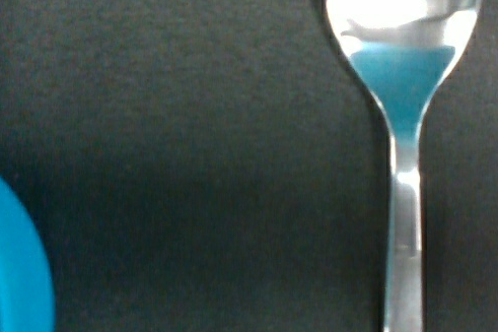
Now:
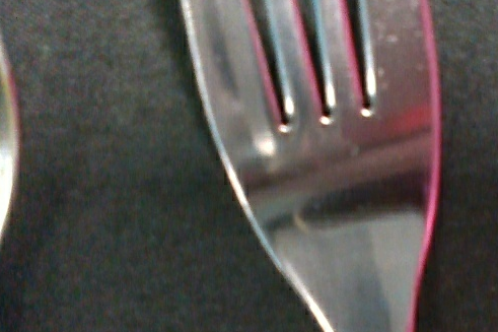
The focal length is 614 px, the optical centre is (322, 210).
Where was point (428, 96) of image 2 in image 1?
out of view
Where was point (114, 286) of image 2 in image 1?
[488, 103]
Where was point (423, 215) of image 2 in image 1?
out of view
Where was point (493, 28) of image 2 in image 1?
out of view
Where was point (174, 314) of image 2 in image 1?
out of view
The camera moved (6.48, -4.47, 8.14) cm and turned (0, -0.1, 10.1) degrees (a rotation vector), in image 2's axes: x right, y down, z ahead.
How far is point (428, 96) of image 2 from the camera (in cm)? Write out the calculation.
Match in image 1: out of view, so can't triangulate
Depth by eye ~ 7.7 cm
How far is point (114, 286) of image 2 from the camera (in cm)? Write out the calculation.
Match in image 1: (488, 103)
Lens distortion: small
Corrected for the turn = (488, 103) rotated by (0, 0.1, -10.1) degrees = (468, 75)
Shift in x = 468 - 114 = 354 px
Pixels from centre = 468 - 322 = 146 px
Depth = (focal length * move right - pixels from centre * move ahead) / shift = (614 * 6.48 - 146 * 8.14) / 354 = (3978.72 - 1188.44) / 354 = 2790.28 / 354 = 7.9 cm
